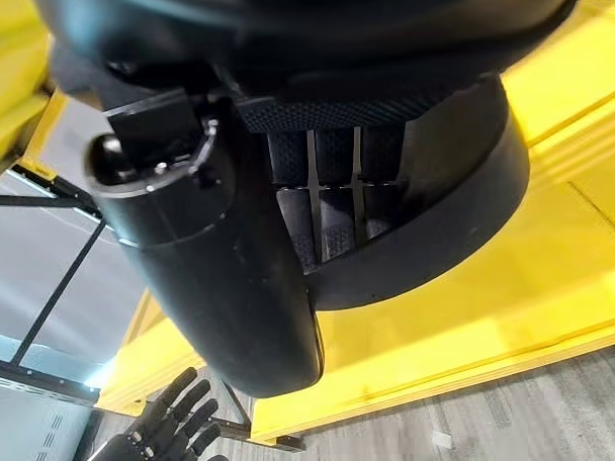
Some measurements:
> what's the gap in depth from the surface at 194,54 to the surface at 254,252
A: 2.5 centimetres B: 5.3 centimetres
A
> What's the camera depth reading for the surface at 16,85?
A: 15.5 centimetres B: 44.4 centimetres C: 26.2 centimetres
B
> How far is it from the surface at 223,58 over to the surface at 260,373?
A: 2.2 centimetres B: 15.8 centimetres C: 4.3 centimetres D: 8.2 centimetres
D
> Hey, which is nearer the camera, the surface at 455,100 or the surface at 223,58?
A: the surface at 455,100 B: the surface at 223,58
B
